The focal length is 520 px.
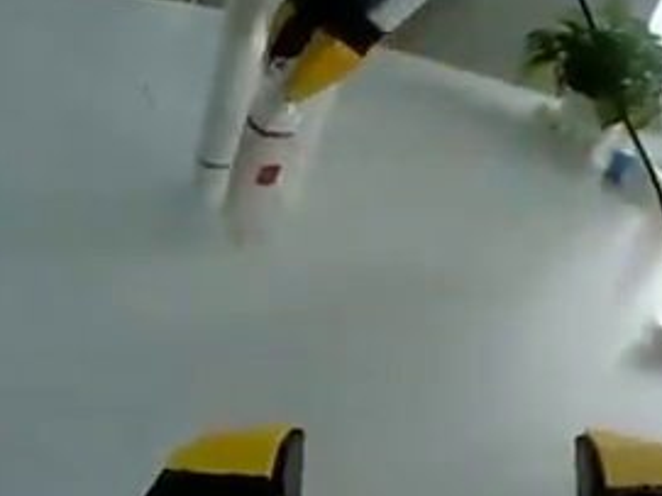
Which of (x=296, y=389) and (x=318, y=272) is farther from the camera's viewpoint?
(x=318, y=272)

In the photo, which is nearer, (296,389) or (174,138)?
(296,389)

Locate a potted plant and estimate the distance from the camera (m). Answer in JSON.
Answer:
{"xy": [614, 64], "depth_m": 0.904}

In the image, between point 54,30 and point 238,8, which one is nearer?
point 238,8

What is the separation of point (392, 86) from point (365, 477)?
0.842 m

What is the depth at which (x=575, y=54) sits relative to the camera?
0.958m

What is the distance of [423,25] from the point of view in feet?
9.788

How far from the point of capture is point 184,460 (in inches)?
3.62

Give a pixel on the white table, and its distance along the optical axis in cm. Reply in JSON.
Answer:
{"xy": [84, 370], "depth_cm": 23.2}

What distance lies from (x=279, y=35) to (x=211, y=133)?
0.095 meters

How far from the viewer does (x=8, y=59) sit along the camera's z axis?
19.16 inches

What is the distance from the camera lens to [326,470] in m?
0.230

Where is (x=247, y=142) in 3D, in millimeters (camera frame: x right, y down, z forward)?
(-55, -66, 327)

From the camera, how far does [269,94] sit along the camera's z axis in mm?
304

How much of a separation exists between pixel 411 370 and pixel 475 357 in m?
0.055

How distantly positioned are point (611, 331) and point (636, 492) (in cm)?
39.9

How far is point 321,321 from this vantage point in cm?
32.4

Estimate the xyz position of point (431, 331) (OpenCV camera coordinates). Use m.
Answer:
(0.067, 0.058, 0.348)

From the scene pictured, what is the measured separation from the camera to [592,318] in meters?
0.426
